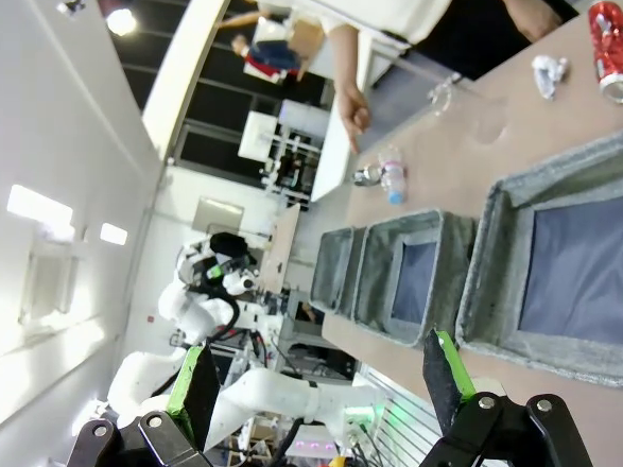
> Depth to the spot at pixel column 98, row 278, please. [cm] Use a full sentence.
The depth of the spot at pixel column 98, row 278 is 380.8cm.
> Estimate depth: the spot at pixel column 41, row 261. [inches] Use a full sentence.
From where the picture was taken, the spot at pixel column 41, row 261 is about 96.6in away.
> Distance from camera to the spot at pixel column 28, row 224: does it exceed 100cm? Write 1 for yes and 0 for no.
1
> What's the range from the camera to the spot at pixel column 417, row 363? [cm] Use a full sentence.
From the lens, the spot at pixel column 417, row 363 is about 65.6cm away.
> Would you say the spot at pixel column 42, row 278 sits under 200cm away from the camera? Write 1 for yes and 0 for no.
0
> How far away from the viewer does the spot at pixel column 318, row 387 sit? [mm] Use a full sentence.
In camera coordinates, the spot at pixel column 318, row 387 has a depth of 1024mm.
